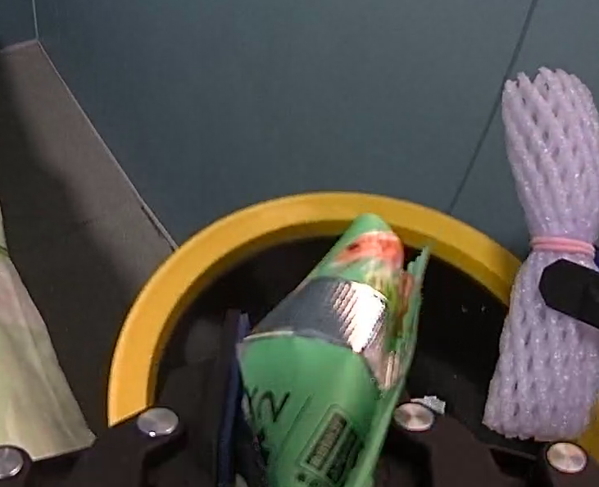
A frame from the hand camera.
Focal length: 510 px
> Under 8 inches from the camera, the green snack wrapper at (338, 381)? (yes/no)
Yes.
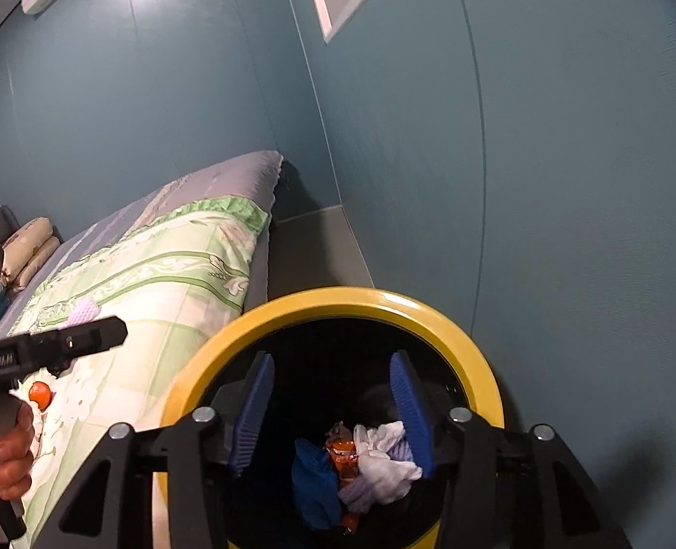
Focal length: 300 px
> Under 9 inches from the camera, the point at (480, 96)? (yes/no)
Yes.
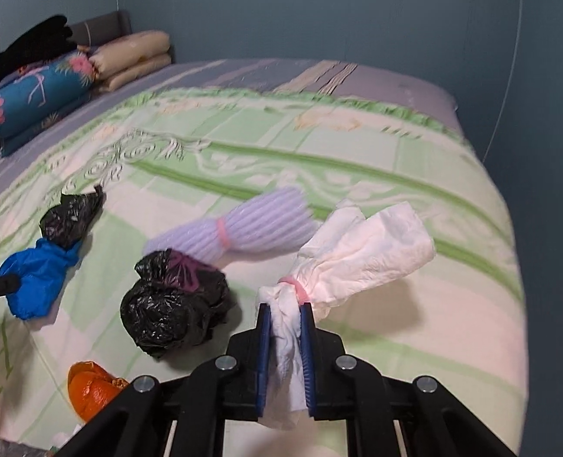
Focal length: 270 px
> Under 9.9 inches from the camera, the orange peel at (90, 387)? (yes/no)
Yes.
